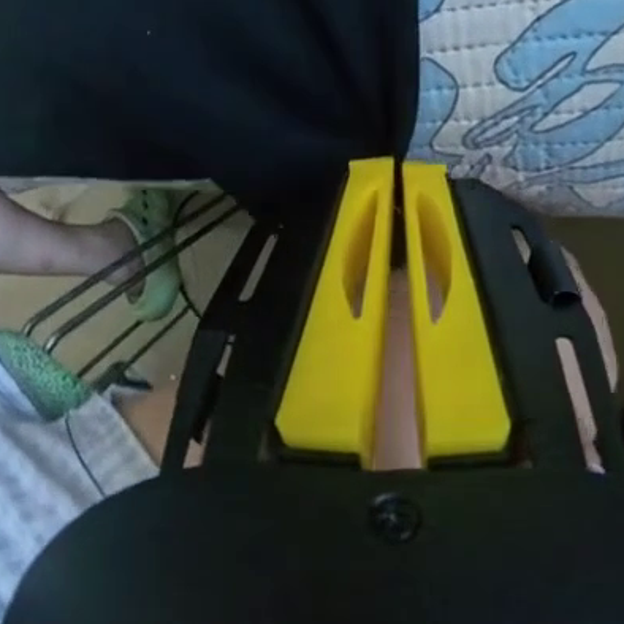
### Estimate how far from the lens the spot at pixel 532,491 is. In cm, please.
About 5.2cm.

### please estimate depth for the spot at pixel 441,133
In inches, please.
About 5.8in.

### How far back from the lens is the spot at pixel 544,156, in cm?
About 14.7cm.

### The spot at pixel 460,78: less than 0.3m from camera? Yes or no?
Yes.

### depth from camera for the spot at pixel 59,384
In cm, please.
About 41.5cm.

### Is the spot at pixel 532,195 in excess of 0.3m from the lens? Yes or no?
No.

